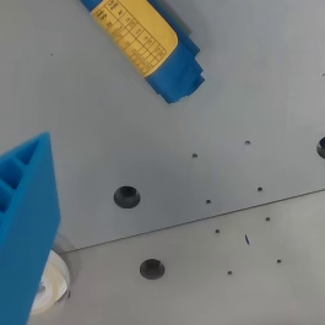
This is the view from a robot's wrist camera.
Looking through the camera, the spot at pixel (x=318, y=202) is about 503 mm away.
From the camera's viewpoint, the farther of the spot at pixel (x=140, y=314) and the spot at pixel (x=233, y=22) is the spot at pixel (x=140, y=314).
The picture puts the spot at pixel (x=216, y=42) at a depth of 453 mm.
The spot at pixel (x=270, y=9) is at a depth of 442 mm.
The spot at pixel (x=216, y=42) lies at a distance from the spot at pixel (x=318, y=202) of about 135 mm.
Between the spot at pixel (x=133, y=66) and the spot at pixel (x=315, y=306), the one that comes first in depth is the spot at pixel (x=133, y=66).
